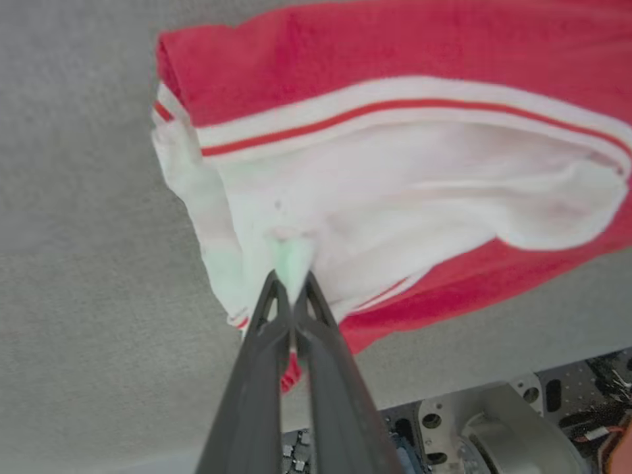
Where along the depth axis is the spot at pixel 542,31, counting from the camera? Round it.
0.12 m

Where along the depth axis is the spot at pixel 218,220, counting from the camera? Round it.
0.14 m

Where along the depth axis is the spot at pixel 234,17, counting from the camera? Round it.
0.13 m

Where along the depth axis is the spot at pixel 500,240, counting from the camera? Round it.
0.15 m

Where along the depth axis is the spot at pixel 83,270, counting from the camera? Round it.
0.16 m

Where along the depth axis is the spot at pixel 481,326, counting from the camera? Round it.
0.18 m

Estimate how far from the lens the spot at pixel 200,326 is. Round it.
0.17 m

